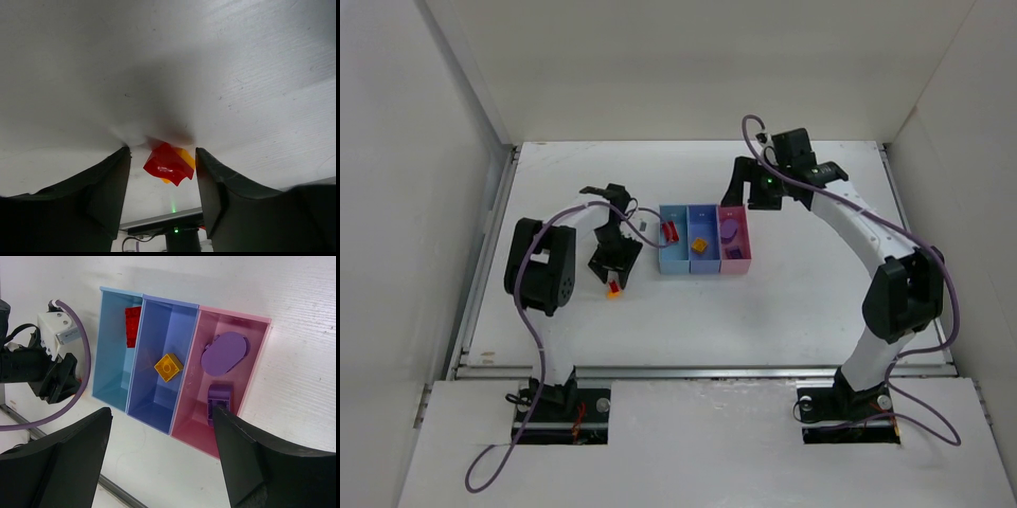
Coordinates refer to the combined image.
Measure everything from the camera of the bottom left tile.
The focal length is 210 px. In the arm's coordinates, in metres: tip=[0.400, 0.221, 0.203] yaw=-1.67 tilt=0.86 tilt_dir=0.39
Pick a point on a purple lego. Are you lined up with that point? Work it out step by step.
Purple lego: pixel (219, 399)
Going straight down, the gripper lands at: (222, 381)
Gap right in the picture ≈ 0.002 m
Gap up in the picture ≈ -0.021 m
Picture right, in the arm's axes = (cos(yaw), sin(yaw)) = (cos(-1.67), sin(-1.67)) = (-0.099, -0.995)
Picture up, in the arm's axes = (-sin(yaw), cos(yaw)) = (0.995, -0.099)
Move = gap right × picture right + gap up × picture up = 0.002 × (-0.099, -0.995) + (-0.021) × (0.995, -0.099) = (-0.021, 0.000) m
Target = tip + move = (0.400, 0.221) + (-0.021, 0.000) = (0.379, 0.221) m
Length of the move = √((-0.021)² + 0.000²) = 0.021 m
Lined up (within 0.02 m)? 0.021 ≥ 0.02, so no
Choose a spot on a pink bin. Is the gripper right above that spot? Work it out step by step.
Pink bin: pixel (252, 356)
Going straight down, the gripper lands at: (222, 381)
Gap right in the picture ≈ 0.039 m
Gap up in the picture ≈ 0.037 m
Picture right, in the arm's axes = (cos(yaw), sin(yaw)) = (cos(-1.67), sin(-1.67)) = (-0.099, -0.995)
Picture up, in the arm's axes = (-sin(yaw), cos(yaw)) = (0.995, -0.099)
Move = gap right × picture right + gap up × picture up = 0.039 × (-0.099, -0.995) + 0.037 × (0.995, -0.099) = (0.033, -0.042) m
Target = tip + move = (0.400, 0.221) + (0.033, -0.042) = (0.433, 0.179) m
Length of the move = √(0.033² + (-0.042)²) = 0.053 m
Lined up (within 0.02 m)? 0.053 ≥ 0.02, so no
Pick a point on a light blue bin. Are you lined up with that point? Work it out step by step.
Light blue bin: pixel (113, 361)
Going straight down, the gripper lands at: (222, 381)
Gap right in the picture ≈ -0.176 m
Gap up in the picture ≈ 0.029 m
Picture right, in the arm's axes = (cos(yaw), sin(yaw)) = (cos(-1.67), sin(-1.67)) = (-0.099, -0.995)
Picture up, in the arm's axes = (-sin(yaw), cos(yaw)) = (0.995, -0.099)
Move = gap right × picture right + gap up × picture up = -0.176 × (-0.099, -0.995) + 0.029 × (0.995, -0.099) = (0.046, 0.172) m
Target = tip + move = (0.400, 0.221) + (0.046, 0.172) = (0.446, 0.393) m
Length of the move = √(0.046² + 0.172²) = 0.178 m
Lined up (within 0.02 m)? 0.178 ≥ 0.02, so no
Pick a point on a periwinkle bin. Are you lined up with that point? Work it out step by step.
Periwinkle bin: pixel (157, 398)
Going straight down, the gripper lands at: (222, 381)
Gap right in the picture ≈ -0.110 m
Gap up in the picture ≈ -0.034 m
Picture right, in the arm's axes = (cos(yaw), sin(yaw)) = (cos(-1.67), sin(-1.67)) = (-0.099, -0.995)
Picture up, in the arm's axes = (-sin(yaw), cos(yaw)) = (0.995, -0.099)
Move = gap right × picture right + gap up × picture up = -0.110 × (-0.099, -0.995) + (-0.034) × (0.995, -0.099) = (-0.023, 0.113) m
Target = tip + move = (0.400, 0.221) + (-0.023, 0.113) = (0.377, 0.334) m
Length of the move = √((-0.023)² + 0.113²) = 0.115 m
Lined up (within 0.02 m)? 0.115 ≥ 0.02, so no
